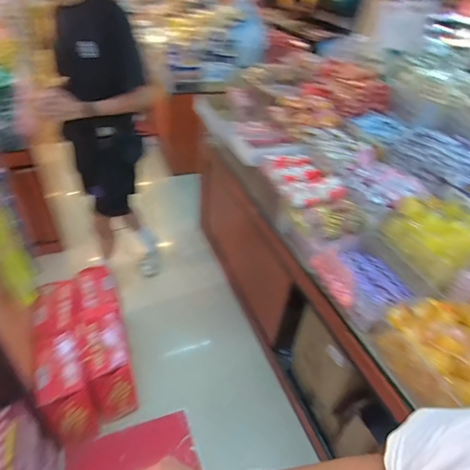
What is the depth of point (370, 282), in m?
1.07
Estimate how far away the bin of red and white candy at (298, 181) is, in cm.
136.5
